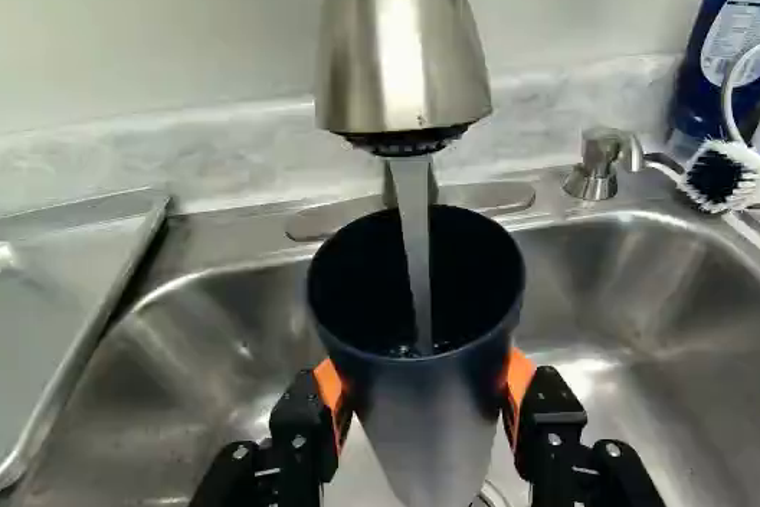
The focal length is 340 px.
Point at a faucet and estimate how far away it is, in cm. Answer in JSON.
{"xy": [590, 180], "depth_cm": 35.3}
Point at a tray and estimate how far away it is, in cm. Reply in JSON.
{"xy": [38, 277], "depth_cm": 33.7}
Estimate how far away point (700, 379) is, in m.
0.339
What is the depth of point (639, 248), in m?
0.343
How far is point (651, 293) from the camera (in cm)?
36.1
